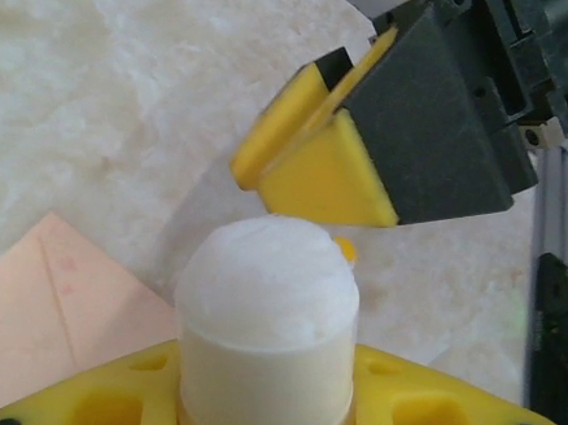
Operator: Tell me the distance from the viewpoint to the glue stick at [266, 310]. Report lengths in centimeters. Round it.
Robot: 6
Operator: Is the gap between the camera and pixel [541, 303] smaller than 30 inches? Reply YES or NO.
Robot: YES.
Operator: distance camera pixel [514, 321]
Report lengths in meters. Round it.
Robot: 0.46
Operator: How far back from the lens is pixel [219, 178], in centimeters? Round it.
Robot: 37
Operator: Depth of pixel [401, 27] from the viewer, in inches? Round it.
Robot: 5
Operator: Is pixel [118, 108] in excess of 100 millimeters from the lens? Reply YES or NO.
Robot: YES.
